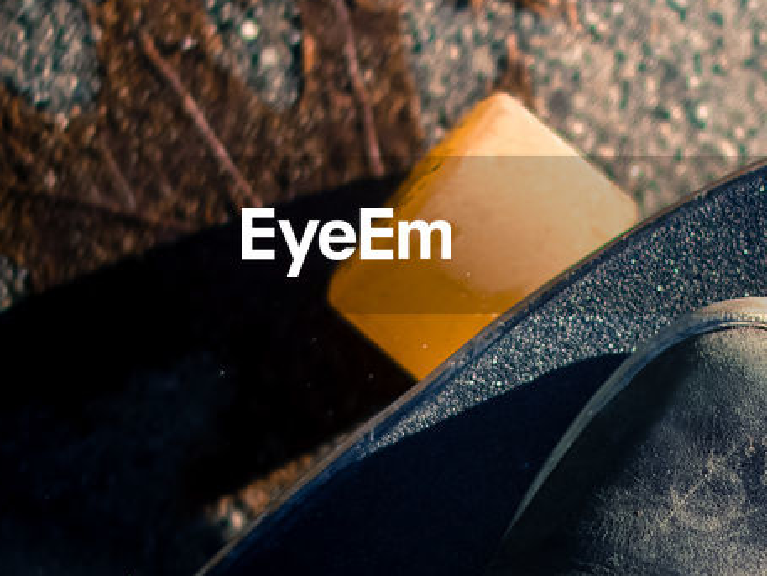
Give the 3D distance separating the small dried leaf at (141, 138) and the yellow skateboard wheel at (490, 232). about 0.096 metres
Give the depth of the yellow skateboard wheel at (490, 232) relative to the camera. about 0.380 metres
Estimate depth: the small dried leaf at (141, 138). about 0.408 metres
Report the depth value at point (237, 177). about 0.407 metres
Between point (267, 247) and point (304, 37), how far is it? about 0.055 metres
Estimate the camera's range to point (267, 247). about 0.406 metres
